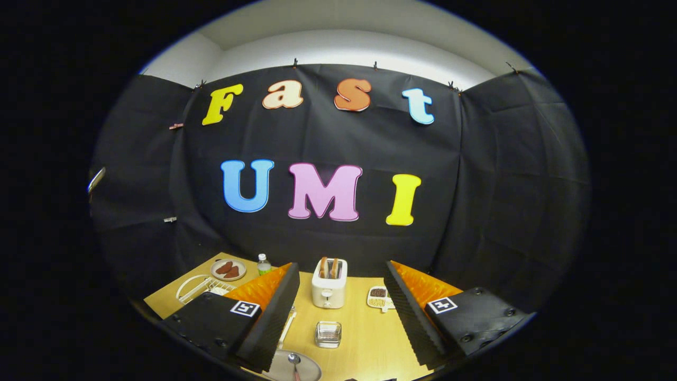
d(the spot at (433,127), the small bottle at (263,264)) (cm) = 113
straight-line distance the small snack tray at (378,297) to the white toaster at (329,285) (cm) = 25
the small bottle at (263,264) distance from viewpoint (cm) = 58
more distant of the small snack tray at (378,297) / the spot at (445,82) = spot at (445,82)
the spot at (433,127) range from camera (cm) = 80
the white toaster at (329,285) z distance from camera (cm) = 50
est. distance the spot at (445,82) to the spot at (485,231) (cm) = 112
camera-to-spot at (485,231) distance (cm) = 66
